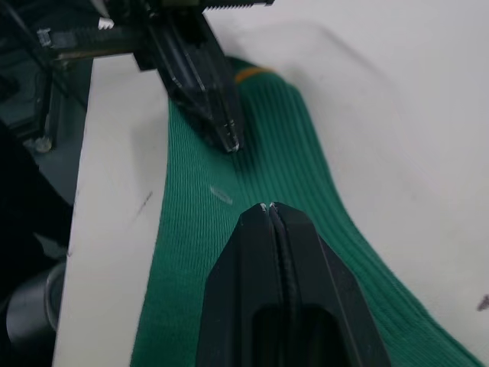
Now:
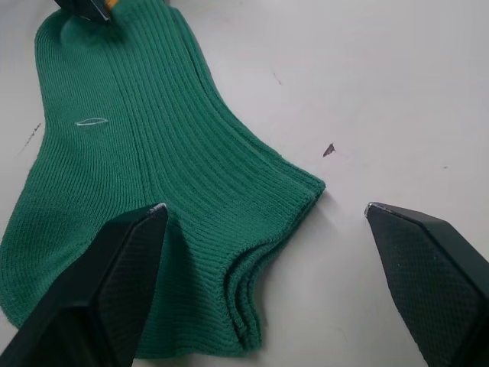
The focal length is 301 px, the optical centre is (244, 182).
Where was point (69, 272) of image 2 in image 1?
on the gripper
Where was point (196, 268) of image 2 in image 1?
out of view
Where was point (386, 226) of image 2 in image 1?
on the gripper
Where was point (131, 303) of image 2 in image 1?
on the gripper
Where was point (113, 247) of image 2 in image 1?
on the gripper
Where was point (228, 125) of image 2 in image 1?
[372, 272]
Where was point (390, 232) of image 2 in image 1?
on the gripper
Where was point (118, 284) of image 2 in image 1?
on the gripper
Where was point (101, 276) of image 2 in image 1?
on the gripper
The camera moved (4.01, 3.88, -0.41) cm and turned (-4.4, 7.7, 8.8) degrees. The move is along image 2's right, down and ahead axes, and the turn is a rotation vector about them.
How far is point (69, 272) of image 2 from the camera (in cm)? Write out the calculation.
Same point in image 1: it moves with the camera, so can't triangulate
Estimated depth ~ 6.1 cm
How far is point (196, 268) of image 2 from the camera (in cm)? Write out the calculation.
Same point in image 1: out of view, so can't triangulate
Estimated depth ~ 9.1 cm
